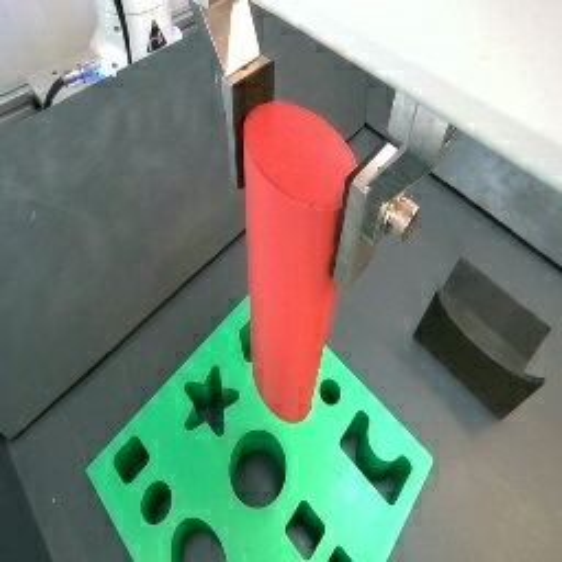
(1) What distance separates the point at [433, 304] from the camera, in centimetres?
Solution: 39.8 cm.
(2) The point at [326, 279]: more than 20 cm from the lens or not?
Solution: No.
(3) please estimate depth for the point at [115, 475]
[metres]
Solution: 0.305 m.
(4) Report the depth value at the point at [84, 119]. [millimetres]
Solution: 379 mm.
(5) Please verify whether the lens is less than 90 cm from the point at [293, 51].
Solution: Yes.
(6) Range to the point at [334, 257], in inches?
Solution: 5.7 in.
